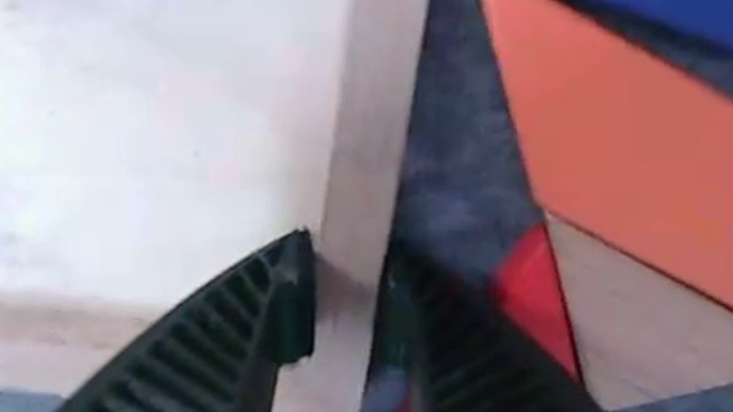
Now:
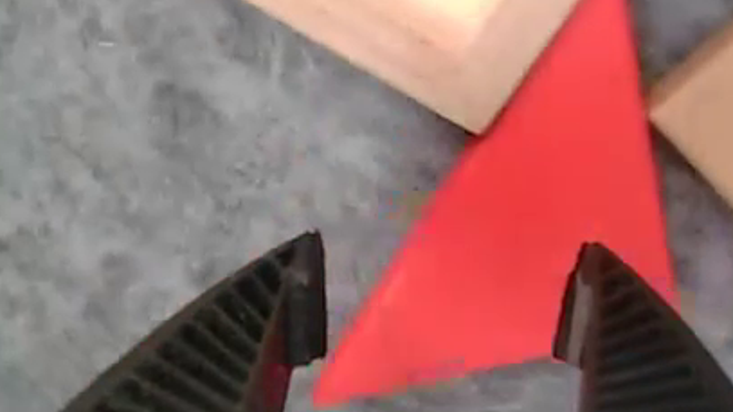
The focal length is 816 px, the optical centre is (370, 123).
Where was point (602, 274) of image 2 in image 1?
on the gripper
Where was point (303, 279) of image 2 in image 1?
on the gripper
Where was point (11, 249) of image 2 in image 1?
out of view
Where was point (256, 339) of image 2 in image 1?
on the gripper
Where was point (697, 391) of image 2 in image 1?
on the gripper
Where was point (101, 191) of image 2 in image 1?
out of view
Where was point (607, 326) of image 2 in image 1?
on the gripper
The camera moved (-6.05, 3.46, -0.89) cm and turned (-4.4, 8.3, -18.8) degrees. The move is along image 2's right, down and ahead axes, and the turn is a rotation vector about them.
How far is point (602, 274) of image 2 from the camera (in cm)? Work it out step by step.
Match in image 1: it moves with the camera, so can't triangulate
Depth ≈ 11.6 cm
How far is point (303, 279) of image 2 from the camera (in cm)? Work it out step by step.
Match in image 1: it moves with the camera, so can't triangulate
Depth ≈ 11.3 cm
